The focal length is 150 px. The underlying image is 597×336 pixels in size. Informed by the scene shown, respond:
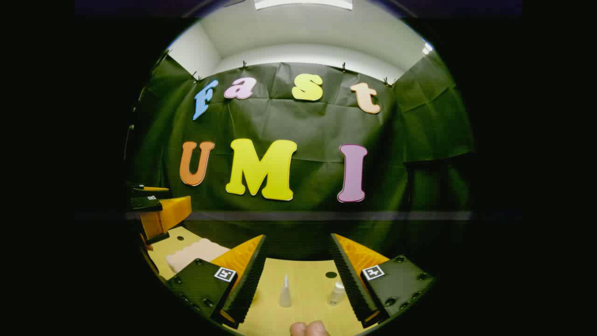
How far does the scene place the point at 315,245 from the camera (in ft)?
2.531

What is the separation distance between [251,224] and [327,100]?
922 millimetres

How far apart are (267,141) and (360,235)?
0.804m

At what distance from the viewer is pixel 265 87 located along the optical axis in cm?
80.2

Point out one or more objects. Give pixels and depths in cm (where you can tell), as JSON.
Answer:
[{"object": "small clear bottle", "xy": [336, 293]}, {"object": "suitcase", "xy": [193, 254]}, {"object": "cone-shaped tube", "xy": [285, 291], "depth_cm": 34.4}, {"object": "table", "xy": [305, 280]}]

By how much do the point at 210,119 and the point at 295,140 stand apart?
62.0cm

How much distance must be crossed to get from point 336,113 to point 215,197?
2.907ft

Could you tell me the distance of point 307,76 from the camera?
779 millimetres

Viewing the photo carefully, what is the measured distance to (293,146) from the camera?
0.761m

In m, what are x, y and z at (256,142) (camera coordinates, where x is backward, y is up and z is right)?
(-0.784, 0.245, -0.212)

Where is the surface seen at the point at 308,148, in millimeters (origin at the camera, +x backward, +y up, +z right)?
(-757, 195, 68)

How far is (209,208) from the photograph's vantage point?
78.2 centimetres

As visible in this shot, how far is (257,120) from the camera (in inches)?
31.22

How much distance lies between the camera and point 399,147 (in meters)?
0.861

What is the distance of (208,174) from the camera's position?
2.631 feet
